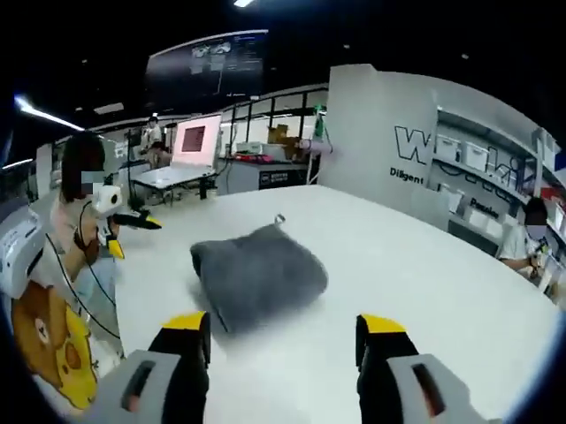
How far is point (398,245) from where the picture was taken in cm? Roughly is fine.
Somewhere near 54 cm.
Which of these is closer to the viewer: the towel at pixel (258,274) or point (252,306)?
Point (252,306) is the nearer one.
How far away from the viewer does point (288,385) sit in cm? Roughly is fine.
Roughly 16 cm from the viewpoint.
